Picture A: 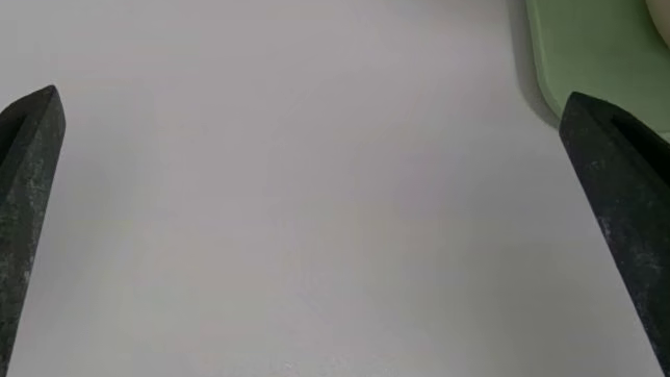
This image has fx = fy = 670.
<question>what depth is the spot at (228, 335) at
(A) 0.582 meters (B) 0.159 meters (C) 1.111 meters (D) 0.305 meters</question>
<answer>(D)</answer>
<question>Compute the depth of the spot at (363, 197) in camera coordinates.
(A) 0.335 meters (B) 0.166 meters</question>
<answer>(A)</answer>
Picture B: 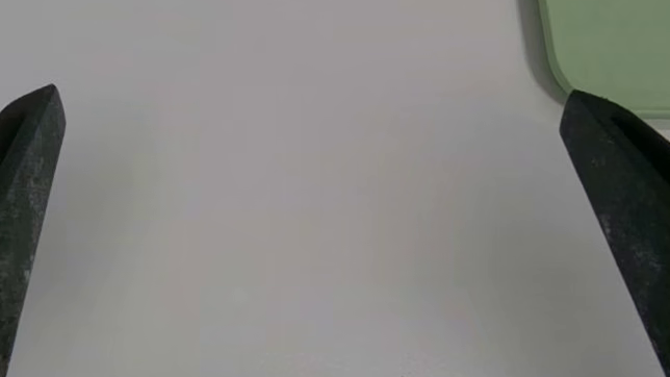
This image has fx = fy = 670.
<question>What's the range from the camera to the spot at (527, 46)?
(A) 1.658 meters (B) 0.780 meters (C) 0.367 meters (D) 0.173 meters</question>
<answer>(C)</answer>
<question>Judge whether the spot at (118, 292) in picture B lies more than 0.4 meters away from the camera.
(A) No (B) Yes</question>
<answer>(A)</answer>
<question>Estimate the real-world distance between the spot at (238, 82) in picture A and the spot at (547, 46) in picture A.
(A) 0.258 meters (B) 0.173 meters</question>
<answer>(B)</answer>
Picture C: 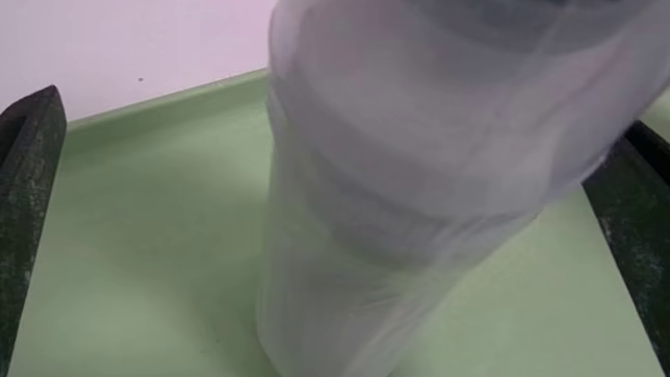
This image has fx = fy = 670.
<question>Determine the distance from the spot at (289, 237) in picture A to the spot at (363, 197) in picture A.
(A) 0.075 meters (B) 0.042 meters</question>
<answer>(B)</answer>
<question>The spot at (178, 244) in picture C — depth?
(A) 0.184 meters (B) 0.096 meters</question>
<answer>(A)</answer>
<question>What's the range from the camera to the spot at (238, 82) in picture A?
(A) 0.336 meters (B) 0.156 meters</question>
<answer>(A)</answer>
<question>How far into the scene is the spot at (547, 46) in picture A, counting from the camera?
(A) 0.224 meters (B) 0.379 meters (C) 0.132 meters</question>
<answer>(B)</answer>
